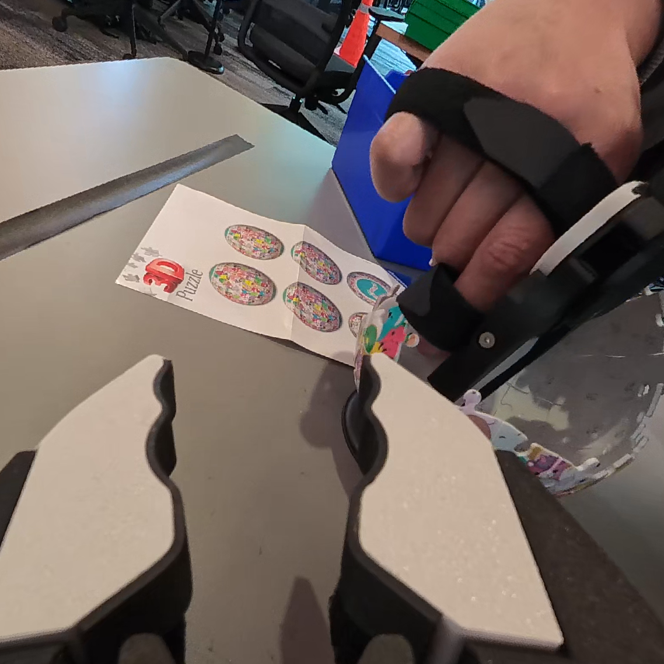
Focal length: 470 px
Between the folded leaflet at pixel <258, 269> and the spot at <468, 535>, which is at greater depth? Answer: The folded leaflet at pixel <258, 269>.
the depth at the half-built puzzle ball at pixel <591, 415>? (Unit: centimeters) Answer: 24.6 cm.
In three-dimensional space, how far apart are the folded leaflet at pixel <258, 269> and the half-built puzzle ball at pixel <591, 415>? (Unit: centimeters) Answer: 21.6 cm.
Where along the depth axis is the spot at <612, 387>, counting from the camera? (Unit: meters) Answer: 0.244 m.
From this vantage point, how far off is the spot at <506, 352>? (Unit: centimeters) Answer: 18.0 cm.
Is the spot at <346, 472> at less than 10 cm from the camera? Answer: No.
